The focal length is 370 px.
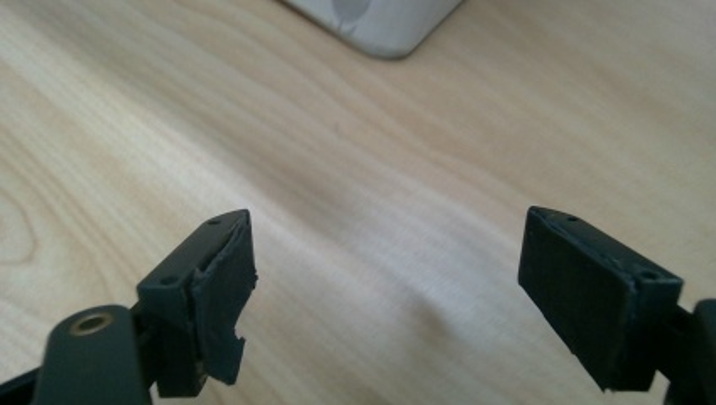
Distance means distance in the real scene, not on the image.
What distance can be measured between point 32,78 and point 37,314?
90 millimetres

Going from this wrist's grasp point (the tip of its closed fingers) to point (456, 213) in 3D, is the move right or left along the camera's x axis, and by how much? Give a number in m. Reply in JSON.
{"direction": "right", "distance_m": 0.030}

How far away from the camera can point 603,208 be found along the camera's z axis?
0.519ft

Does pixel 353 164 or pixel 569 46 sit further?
pixel 569 46

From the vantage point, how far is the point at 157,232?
0.121 m

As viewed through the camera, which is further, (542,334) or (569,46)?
(569,46)

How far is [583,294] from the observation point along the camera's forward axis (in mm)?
72

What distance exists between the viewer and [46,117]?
0.131 m

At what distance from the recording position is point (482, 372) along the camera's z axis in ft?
0.393

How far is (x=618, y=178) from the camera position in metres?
0.167

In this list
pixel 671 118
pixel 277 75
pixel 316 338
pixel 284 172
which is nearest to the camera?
pixel 316 338

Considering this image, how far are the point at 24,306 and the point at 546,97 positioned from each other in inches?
8.72

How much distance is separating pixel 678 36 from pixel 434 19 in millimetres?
179

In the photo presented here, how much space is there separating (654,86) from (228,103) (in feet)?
0.733

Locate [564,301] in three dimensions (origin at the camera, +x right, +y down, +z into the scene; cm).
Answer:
(4.4, 2.1, 7.8)

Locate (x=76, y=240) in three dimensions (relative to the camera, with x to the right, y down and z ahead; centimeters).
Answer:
(-8.9, 1.2, 11.5)

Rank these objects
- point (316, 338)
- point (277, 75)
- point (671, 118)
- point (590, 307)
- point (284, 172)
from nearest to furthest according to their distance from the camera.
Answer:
point (590, 307) < point (316, 338) < point (284, 172) < point (277, 75) < point (671, 118)

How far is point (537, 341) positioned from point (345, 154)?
0.098 m

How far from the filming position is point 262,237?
0.127 meters

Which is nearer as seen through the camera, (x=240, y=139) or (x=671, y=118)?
(x=240, y=139)

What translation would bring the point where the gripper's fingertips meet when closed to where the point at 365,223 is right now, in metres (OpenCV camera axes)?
(-0.006, 0.001, 0.023)

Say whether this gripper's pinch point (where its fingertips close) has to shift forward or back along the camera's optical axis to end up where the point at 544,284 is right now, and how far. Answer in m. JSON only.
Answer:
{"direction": "back", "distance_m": 0.028}

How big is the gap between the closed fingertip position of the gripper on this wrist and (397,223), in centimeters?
2.6

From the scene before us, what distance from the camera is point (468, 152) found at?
6.23 inches

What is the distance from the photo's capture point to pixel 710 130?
19.2 centimetres

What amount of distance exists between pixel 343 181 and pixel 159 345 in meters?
0.091

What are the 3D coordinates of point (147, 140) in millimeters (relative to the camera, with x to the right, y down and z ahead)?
(-77, -23, 134)
